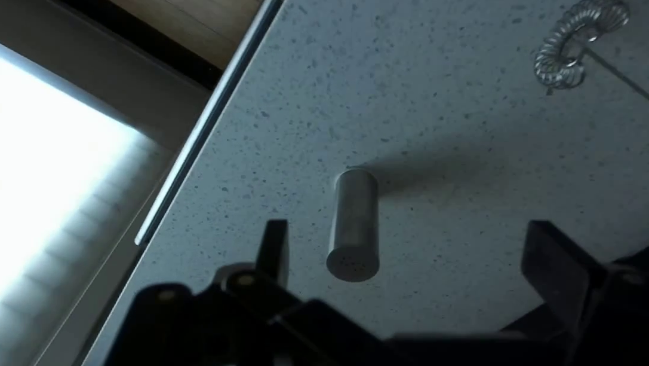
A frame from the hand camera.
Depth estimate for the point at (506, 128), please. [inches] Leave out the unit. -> 11.4
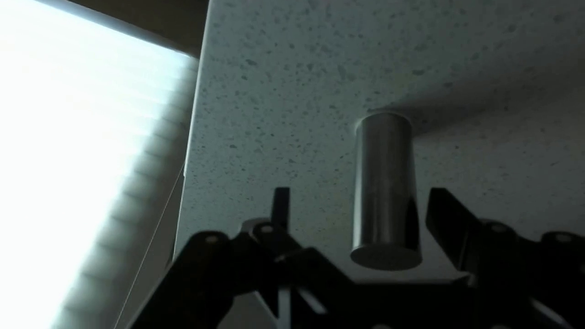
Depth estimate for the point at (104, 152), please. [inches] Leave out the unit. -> 26.3
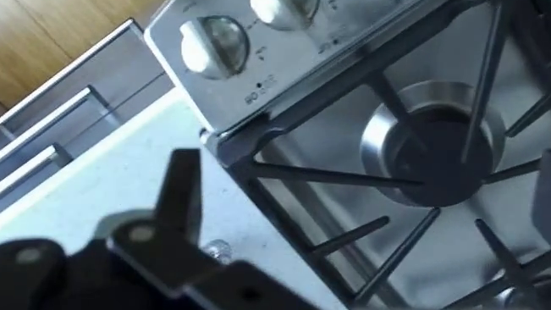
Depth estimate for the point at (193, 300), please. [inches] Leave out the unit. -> 3.7
